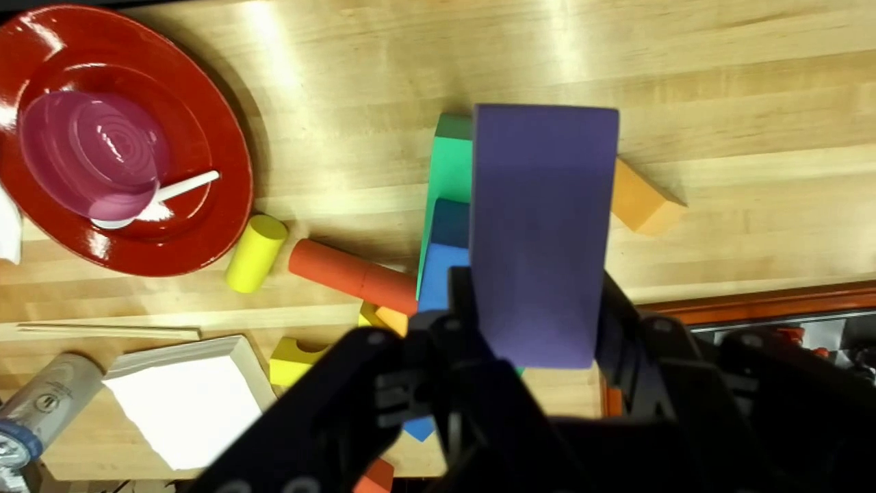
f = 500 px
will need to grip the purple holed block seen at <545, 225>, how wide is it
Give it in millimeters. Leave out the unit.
38
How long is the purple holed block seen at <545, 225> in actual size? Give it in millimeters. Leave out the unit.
74
